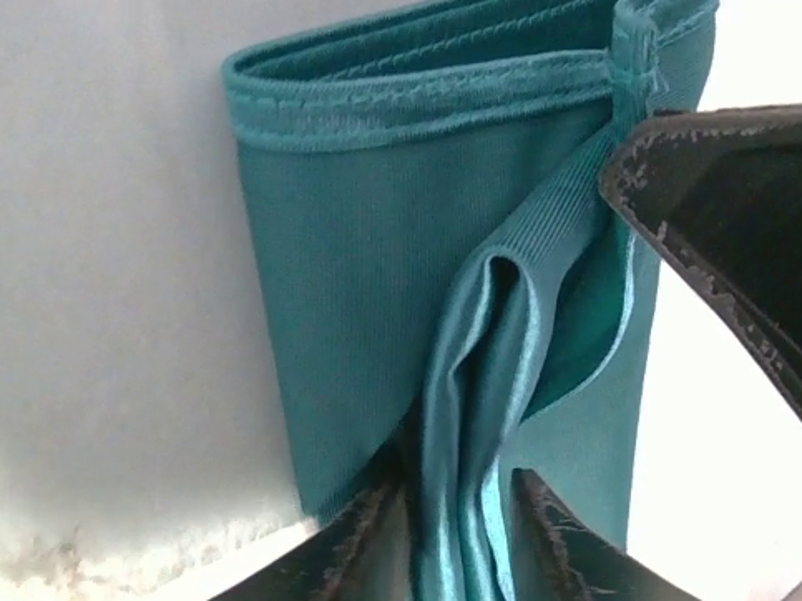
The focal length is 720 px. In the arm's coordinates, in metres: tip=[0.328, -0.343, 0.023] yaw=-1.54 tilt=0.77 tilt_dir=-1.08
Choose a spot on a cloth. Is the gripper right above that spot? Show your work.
Cloth: pixel (434, 117)
Spot straight below the gripper: (447, 482)
Offset right in the picture ≈ -0.004 m
Offset up in the picture ≈ 0.073 m
Picture right, in the arm's axes = (cos(yaw), sin(yaw)) = (cos(-1.54), sin(-1.54)) = (0.031, -1.000)
Picture up, in the arm's axes = (-sin(yaw), cos(yaw)) = (1.000, 0.031)
Move = offset right · picture right + offset up · picture up = -0.004 · (0.031, -1.000) + 0.073 · (1.000, 0.031) = (0.073, 0.006) m
Goal = tip + move = (0.328, -0.343) + (0.073, 0.006) = (0.401, -0.337) m
Length of the move = √(0.073² + 0.006²) = 0.073 m
Lined up (within 0.02 m)? 0.073 ≥ 0.02, so no
